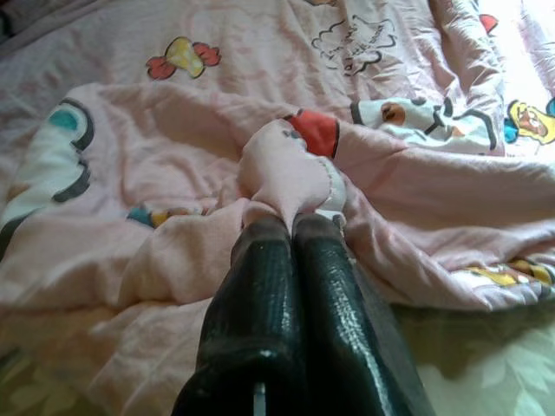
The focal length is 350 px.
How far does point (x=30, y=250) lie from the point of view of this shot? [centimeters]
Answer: 22.5cm.
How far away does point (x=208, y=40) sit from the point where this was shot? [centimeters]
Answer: 52.4cm.
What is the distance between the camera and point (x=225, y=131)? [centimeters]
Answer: 36.1cm.
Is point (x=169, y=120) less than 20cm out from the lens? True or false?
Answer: False.
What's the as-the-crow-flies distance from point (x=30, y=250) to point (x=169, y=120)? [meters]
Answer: 0.199m.
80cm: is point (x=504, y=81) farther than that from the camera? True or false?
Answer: False.
